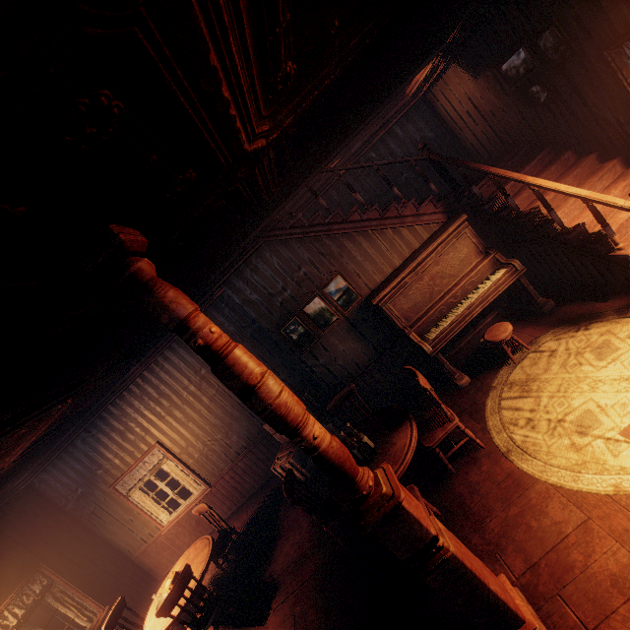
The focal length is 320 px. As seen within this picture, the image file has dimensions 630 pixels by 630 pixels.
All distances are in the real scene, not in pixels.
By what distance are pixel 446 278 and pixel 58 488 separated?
934 cm

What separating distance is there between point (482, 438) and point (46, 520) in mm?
8855

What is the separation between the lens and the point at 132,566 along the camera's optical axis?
7.38 m

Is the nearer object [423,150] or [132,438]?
[423,150]

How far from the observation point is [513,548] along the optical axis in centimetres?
281

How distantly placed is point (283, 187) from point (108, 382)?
4.71m

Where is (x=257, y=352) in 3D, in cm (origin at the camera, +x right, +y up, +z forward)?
(-127, -84, 696)

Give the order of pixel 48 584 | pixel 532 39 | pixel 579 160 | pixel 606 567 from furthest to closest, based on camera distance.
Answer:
pixel 48 584, pixel 579 160, pixel 532 39, pixel 606 567

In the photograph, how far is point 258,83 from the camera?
1.68 metres

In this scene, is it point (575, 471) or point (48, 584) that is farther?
point (48, 584)

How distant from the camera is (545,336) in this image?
14.4 feet

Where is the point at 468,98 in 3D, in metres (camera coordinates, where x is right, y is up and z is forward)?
(2.68, 3.78, 5.52)

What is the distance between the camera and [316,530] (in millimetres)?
4867

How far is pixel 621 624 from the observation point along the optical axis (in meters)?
2.06

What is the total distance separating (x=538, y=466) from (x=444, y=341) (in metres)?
1.98

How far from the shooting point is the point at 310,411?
6047mm

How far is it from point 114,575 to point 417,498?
7708 millimetres

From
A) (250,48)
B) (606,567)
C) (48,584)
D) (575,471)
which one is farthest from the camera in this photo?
(48,584)

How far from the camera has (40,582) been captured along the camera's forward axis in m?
5.94

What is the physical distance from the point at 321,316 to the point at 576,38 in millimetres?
4791

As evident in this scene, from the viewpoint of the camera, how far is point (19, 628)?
5.31 metres

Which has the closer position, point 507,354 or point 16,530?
point 507,354

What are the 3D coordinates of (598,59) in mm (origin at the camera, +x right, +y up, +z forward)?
(3312, 2979, 3674)
